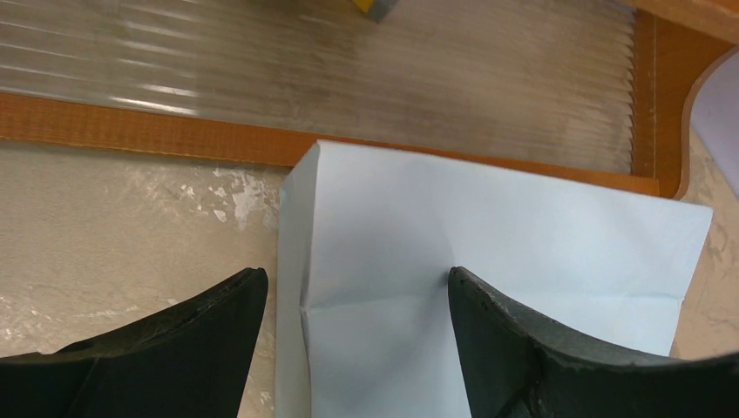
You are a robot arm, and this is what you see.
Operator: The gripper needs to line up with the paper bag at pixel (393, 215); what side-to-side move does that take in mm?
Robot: right by 14 millimetres
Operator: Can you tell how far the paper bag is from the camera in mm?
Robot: 136 millimetres
